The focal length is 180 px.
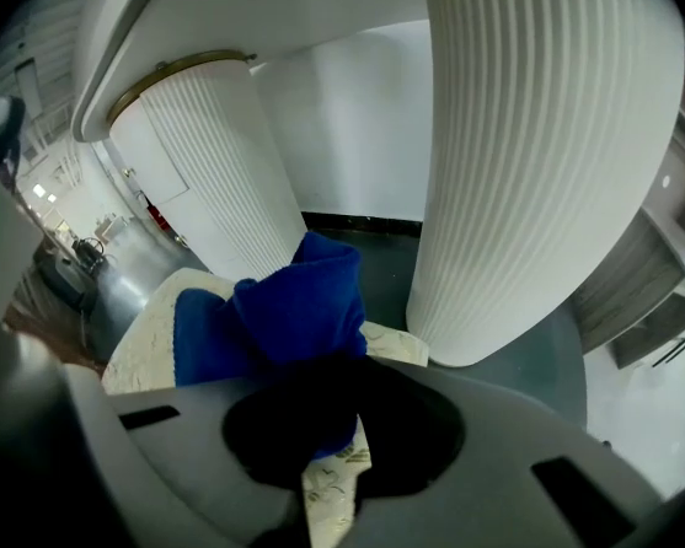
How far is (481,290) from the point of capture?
21.9 centimetres

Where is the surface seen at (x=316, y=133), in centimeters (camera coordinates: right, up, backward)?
(-9.6, 50.9, -56.2)

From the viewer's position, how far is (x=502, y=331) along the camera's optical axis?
25.0 cm

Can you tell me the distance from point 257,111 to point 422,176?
55.0cm

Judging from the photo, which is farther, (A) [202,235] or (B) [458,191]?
(A) [202,235]

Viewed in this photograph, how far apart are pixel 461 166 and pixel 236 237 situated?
0.51m

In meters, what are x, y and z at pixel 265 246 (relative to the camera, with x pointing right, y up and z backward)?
(-0.230, 0.081, -0.522)

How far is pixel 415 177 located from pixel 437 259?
1.518ft

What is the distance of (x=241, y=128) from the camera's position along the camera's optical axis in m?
0.32

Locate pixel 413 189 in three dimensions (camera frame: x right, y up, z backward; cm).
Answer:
(26.6, 31.3, -62.1)

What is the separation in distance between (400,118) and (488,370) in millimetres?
789

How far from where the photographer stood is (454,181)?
0.572ft

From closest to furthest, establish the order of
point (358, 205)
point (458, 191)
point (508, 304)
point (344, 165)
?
point (458, 191) < point (508, 304) < point (344, 165) < point (358, 205)

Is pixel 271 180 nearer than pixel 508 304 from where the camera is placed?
No

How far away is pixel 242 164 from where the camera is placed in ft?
1.18

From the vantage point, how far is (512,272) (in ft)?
0.55

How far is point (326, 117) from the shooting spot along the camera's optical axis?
19.90 inches

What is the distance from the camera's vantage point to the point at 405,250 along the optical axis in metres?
0.75

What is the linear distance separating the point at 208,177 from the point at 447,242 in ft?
1.57

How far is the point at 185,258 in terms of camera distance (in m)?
1.05

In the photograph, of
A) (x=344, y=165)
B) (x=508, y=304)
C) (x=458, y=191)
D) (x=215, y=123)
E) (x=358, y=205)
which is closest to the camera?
(x=458, y=191)

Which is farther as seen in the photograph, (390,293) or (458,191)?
(390,293)

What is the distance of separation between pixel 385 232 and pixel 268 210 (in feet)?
1.76
